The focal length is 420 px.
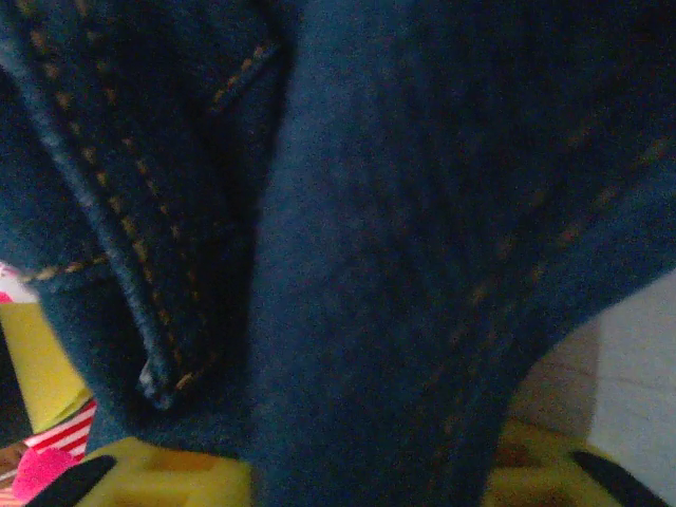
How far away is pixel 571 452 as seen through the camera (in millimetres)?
62

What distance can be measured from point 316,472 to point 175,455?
0.030 m

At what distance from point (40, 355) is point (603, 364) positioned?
0.199 meters

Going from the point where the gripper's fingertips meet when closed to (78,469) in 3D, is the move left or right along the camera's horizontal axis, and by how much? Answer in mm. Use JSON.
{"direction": "left", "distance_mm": 39}

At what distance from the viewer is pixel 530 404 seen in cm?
7.0

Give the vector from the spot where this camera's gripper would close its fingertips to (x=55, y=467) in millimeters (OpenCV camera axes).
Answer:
(-230, 140, 246)

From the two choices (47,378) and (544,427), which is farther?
(47,378)

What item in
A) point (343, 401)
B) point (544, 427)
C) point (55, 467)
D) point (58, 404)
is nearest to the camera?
point (343, 401)

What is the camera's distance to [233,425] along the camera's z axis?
0.063 metres

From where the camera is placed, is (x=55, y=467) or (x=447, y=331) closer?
(x=447, y=331)

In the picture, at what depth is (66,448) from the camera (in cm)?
34.8

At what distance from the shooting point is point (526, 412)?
7.2cm

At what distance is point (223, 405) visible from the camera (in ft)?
0.215

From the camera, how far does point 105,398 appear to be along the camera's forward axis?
0.063 metres

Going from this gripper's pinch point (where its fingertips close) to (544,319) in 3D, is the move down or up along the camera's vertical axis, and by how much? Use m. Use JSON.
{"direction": "up", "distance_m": 0.026}

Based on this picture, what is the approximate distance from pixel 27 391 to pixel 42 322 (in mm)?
28

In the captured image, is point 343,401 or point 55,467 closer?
point 343,401

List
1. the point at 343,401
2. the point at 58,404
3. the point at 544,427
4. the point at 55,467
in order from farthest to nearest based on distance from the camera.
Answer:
the point at 55,467
the point at 58,404
the point at 544,427
the point at 343,401

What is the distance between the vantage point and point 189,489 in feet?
0.184

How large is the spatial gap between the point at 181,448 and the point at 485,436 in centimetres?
4.7

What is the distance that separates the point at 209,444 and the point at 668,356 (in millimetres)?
66

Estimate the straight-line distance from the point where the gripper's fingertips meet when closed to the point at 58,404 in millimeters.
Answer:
141

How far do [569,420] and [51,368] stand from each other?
0.189m

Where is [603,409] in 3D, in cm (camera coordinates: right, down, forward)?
(4.1, 2.4, 6.3)

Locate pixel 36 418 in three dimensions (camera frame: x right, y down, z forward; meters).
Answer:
(-0.122, 0.067, 0.169)

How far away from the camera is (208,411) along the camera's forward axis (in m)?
0.065

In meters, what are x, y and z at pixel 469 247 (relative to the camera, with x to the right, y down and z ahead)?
(0.016, -0.001, 0.048)
